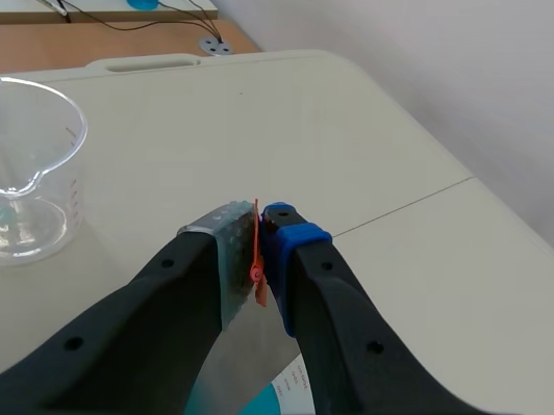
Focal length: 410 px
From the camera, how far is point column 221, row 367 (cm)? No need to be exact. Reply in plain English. From where the picture was taken, point column 221, row 367 is about 25 centimeters away.
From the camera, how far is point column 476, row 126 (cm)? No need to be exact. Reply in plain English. From where the picture was taken, point column 476, row 126 is about 58 centimeters away.
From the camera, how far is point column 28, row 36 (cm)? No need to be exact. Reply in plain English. From where the picture was taken, point column 28, row 36 is about 75 centimeters away.
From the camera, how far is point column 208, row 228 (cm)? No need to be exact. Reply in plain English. From where the picture was taken, point column 208, row 228 is about 10 centimeters away.
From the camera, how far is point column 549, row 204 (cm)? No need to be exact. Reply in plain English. From where the picture was taken, point column 549, row 204 is about 53 centimeters away.
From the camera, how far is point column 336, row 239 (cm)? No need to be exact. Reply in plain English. From where the picture was taken, point column 336, row 239 is about 34 centimeters away.
